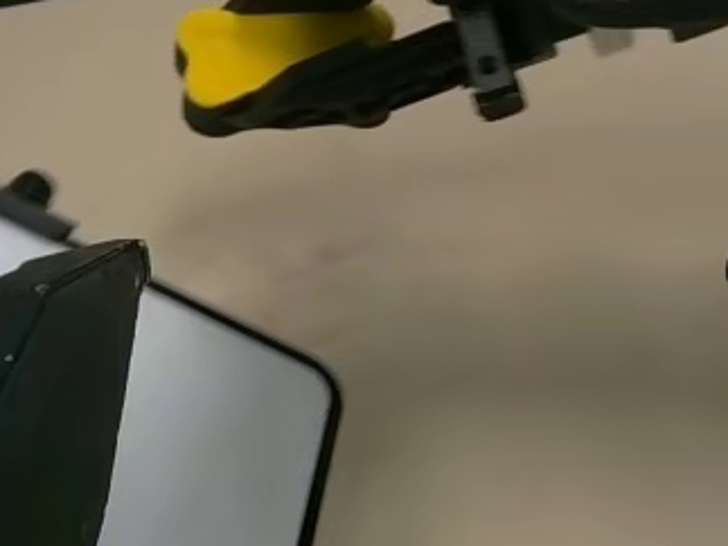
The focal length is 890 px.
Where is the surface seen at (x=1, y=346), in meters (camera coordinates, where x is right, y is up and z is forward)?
(-0.028, -0.006, 0.069)

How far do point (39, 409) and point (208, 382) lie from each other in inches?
7.26

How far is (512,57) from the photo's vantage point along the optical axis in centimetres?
22.0

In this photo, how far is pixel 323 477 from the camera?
255 mm

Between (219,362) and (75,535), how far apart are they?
0.591 ft

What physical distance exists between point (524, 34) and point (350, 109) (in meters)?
0.056

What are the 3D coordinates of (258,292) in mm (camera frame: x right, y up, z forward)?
(-41, -7, 349)

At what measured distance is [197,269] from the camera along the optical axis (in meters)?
0.369

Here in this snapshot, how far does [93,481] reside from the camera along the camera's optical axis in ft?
0.285

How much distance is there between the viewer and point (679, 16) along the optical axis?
0.183 metres

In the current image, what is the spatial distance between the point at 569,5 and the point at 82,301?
0.117 meters

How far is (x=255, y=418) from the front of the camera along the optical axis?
255 millimetres

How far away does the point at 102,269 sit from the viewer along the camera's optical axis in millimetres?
91

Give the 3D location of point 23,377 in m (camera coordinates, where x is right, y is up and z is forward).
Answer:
(-0.026, -0.008, 0.069)

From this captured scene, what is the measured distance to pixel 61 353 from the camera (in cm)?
7.8

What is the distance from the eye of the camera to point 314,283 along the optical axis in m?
0.347

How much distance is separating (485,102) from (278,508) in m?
0.119
